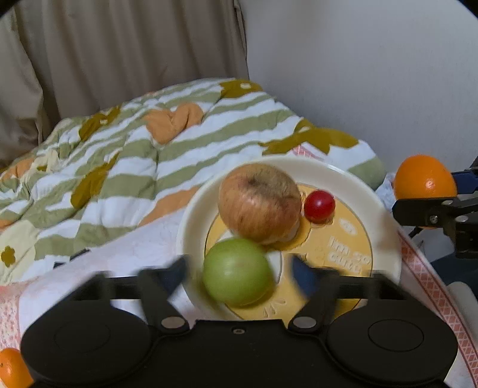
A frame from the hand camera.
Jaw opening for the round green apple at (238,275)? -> Roughly 4.9cm
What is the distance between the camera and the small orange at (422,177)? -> Roughly 11.3cm
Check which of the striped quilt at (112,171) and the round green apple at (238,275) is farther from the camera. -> The striped quilt
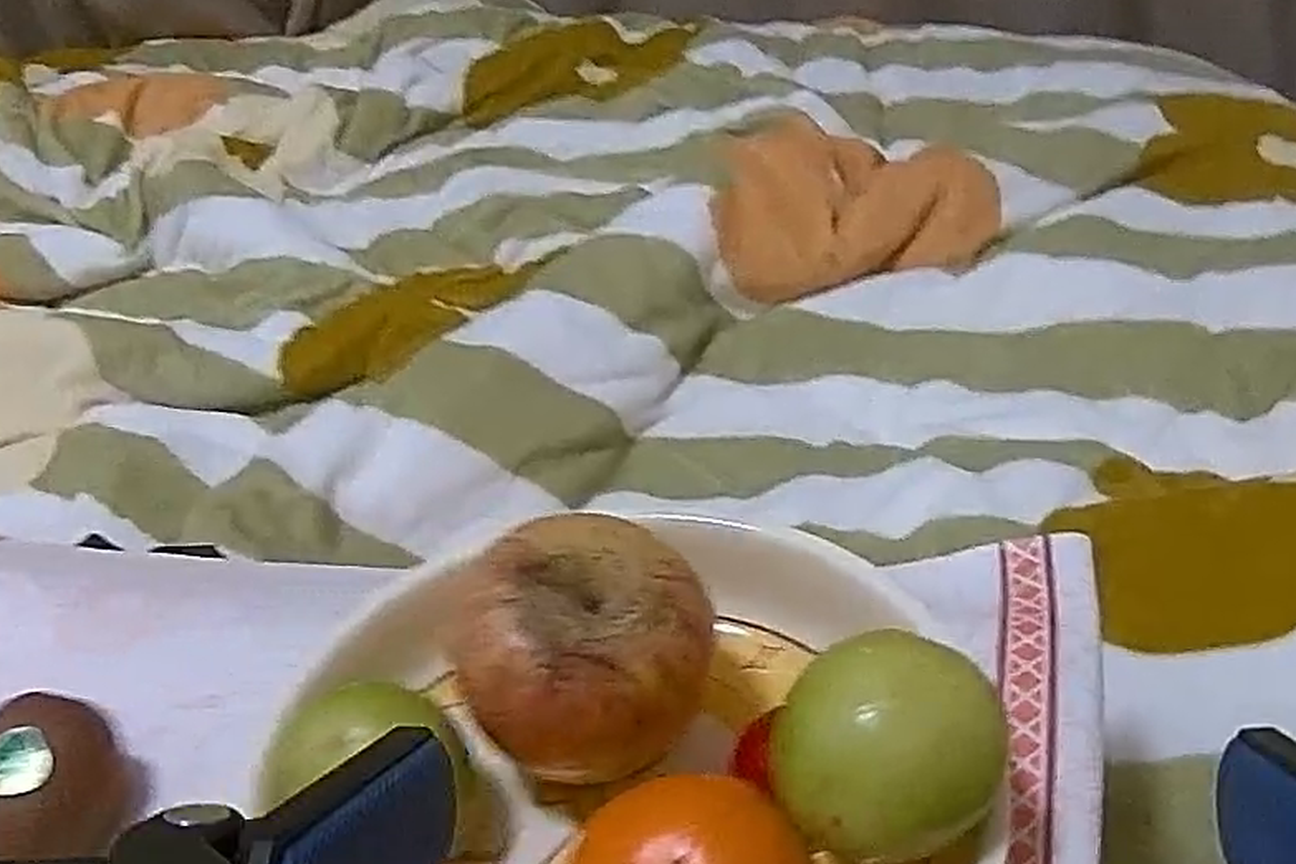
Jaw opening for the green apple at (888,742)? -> Roughly 5.3cm
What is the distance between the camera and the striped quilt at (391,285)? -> Roughly 86.9cm
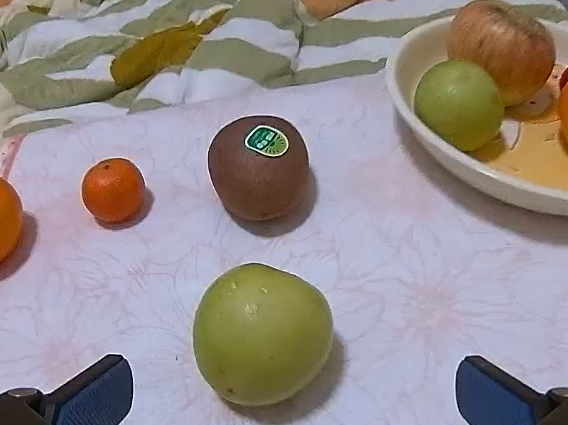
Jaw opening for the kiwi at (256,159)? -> Roughly 5.1cm
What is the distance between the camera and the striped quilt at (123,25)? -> Roughly 86.0cm
